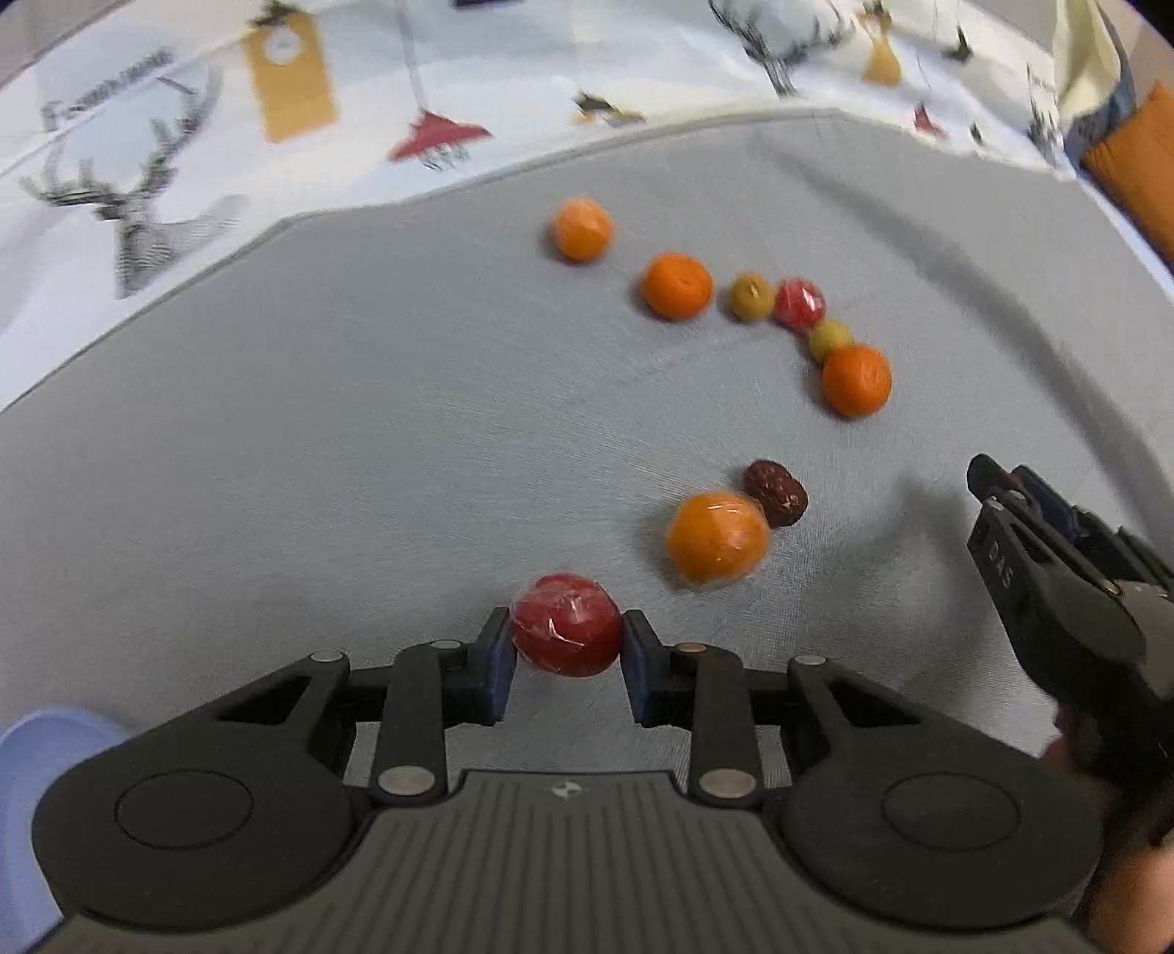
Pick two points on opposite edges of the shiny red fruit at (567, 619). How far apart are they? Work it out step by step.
Real size ~ 2.7 cm
Opposite edges: (567, 573), (567, 676)
Size in pixels = 676 - 573 = 103 px
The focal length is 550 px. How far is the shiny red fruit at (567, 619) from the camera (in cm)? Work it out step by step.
Depth = focal length * real size / size in pixels = 550 * 2.7 / 103 = 14.4 cm
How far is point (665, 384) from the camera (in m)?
0.253
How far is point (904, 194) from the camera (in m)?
0.346
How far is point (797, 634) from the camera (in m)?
0.199
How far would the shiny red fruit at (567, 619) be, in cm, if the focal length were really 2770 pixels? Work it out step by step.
Depth = focal length * real size / size in pixels = 2770 * 2.7 / 103 = 72.6 cm
